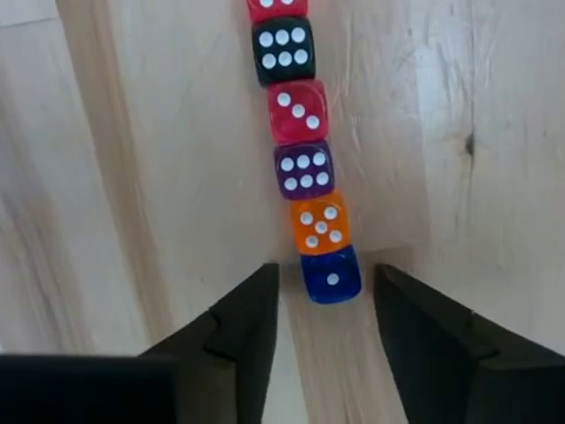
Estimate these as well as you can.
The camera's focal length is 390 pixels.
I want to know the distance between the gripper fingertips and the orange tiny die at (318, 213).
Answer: I estimate 24 millimeters.
